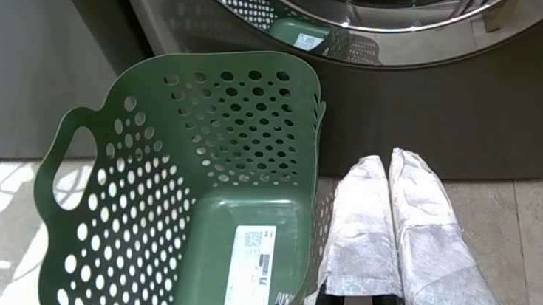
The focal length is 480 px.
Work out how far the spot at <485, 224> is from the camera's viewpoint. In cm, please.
Depth: 77.7 centimetres.
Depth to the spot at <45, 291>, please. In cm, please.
That's 50.6 centimetres.
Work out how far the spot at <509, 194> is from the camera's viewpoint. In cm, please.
It's roughly 79.8 centimetres from the lens.
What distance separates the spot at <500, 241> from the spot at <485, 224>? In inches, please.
About 1.5 inches, straight-line.
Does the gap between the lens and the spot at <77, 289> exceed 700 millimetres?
No
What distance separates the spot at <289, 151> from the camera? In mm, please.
I'd estimate 795 millimetres.
